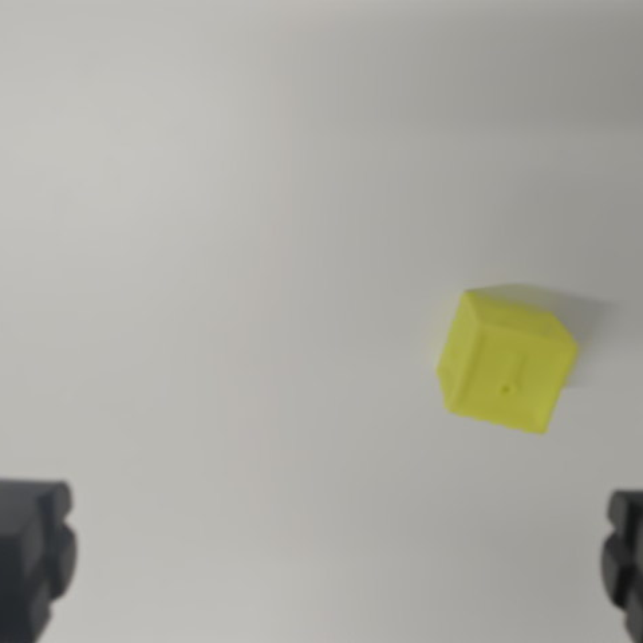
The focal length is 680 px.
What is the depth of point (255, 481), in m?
0.438
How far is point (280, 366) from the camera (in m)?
0.410
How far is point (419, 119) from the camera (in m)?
0.361
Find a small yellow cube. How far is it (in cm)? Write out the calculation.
Location: (507, 362)
Edges: (446, 346), (564, 380)
Apparent span = sqrt((564 - 446)^2 + (380 - 346)^2) = 123 px
Physical span: about 6.7 cm
Distance = focal length * physical span / apparent span = 680 * 6.7 / 123 = 37.0 cm
